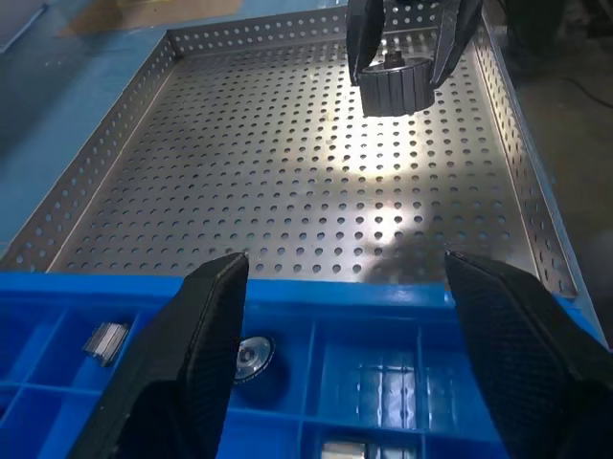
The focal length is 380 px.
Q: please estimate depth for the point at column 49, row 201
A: around 13.2 inches
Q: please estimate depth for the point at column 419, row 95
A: around 7.0 inches
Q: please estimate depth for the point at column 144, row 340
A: around 2.6 inches
